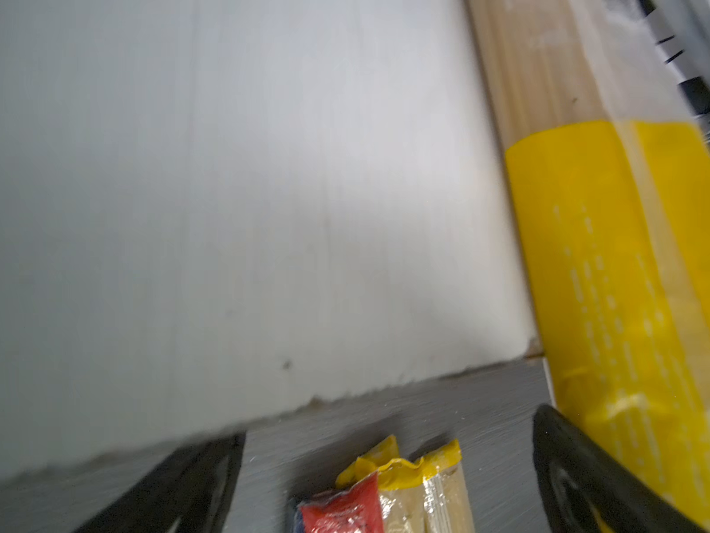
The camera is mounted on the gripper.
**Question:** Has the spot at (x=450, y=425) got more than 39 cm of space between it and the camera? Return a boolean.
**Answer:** true

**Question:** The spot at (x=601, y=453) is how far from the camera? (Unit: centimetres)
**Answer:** about 6.3 cm

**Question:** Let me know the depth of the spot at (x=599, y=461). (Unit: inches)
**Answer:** about 2.4 in

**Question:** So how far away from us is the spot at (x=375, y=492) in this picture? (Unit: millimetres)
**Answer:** about 354 mm

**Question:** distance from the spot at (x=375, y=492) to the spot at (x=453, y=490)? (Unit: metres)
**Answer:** about 0.165 m

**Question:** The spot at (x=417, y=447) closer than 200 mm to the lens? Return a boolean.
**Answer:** false

